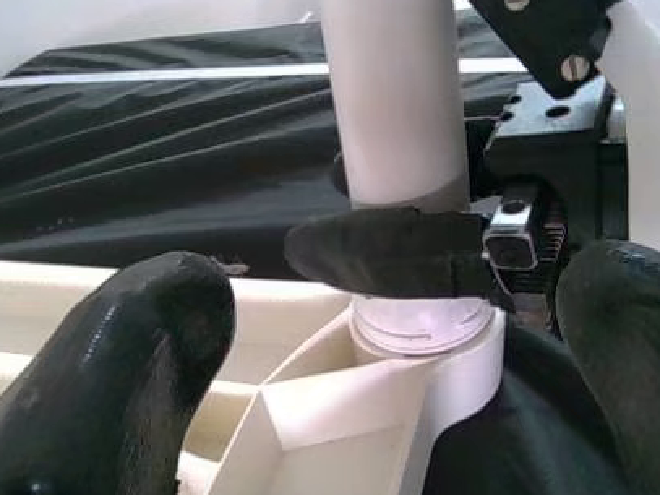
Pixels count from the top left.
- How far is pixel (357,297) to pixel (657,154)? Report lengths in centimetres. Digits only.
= 11.0
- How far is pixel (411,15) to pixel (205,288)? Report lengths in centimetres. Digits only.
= 10.1
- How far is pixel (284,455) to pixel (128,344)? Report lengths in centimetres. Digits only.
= 16.5
